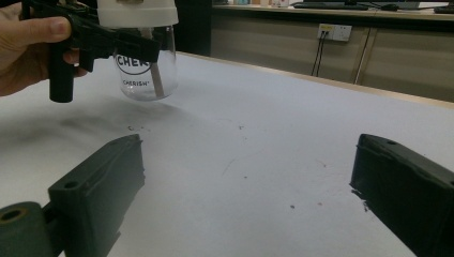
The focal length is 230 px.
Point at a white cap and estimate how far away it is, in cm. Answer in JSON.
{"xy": [122, 13], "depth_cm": 22.4}
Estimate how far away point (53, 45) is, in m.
0.25
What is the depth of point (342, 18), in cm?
126.3
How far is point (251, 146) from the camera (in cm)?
25.0
